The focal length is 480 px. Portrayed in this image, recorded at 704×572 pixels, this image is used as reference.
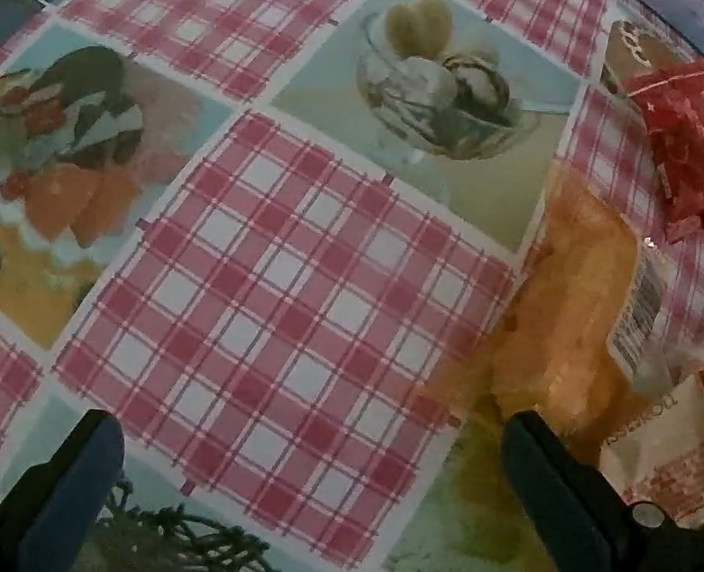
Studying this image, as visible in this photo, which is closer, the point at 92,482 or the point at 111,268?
the point at 92,482

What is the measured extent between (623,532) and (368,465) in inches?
3.64

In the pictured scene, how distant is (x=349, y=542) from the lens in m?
0.139

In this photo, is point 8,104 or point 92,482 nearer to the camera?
point 92,482

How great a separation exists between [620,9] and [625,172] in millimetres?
149

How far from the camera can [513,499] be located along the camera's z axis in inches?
5.99

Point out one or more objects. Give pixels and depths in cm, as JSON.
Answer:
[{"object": "orange pack", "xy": [575, 323], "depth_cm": 12.6}]

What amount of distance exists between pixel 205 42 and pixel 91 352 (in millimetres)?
137

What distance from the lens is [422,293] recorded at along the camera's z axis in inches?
6.54

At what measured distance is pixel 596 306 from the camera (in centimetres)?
12.7

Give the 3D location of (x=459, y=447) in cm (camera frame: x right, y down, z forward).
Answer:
(3.7, 5.5, 15.4)

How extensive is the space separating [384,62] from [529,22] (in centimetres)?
10.1

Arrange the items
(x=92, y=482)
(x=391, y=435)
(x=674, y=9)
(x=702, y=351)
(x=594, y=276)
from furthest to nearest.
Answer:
1. (x=674, y=9)
2. (x=702, y=351)
3. (x=391, y=435)
4. (x=594, y=276)
5. (x=92, y=482)

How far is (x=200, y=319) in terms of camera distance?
5.91 inches

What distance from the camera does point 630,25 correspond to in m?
0.243

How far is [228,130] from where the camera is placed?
0.170 metres

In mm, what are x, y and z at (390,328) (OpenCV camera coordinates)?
(13, 14, 161)

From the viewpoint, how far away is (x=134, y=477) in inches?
5.19
